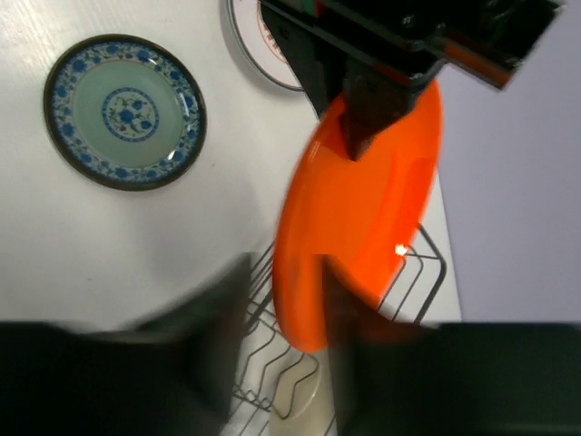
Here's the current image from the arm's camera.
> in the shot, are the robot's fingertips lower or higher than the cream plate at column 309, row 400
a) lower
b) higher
b
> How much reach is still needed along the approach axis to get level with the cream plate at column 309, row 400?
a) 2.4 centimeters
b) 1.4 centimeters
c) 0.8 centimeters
a
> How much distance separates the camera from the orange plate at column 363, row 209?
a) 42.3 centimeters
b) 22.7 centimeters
b
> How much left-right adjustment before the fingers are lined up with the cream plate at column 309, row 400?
1.8 centimeters to the right.
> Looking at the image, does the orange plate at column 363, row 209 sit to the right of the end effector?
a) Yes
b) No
a
